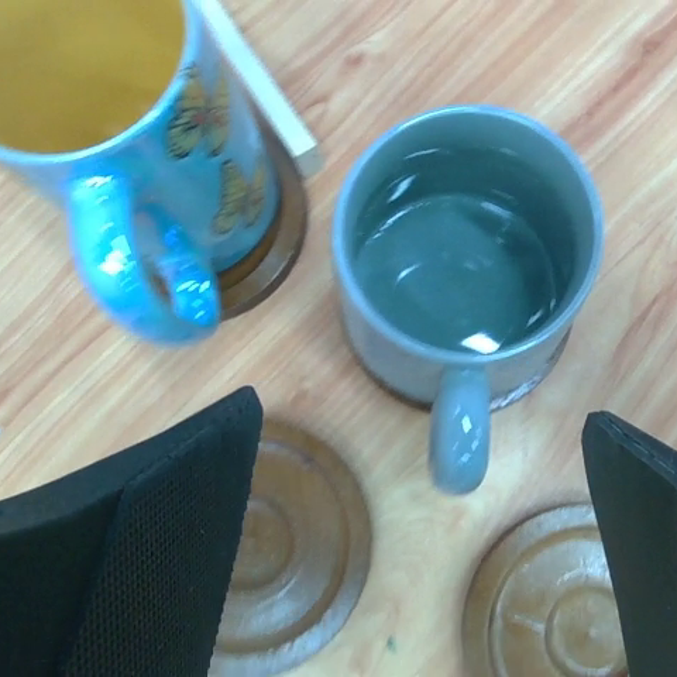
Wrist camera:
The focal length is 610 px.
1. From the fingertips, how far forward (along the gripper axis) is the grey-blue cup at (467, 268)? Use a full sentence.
Along the tool axis, the grey-blue cup at (467, 268) sits beyond the tool tip by 12.7 centimetres.
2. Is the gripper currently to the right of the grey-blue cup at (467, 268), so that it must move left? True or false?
False
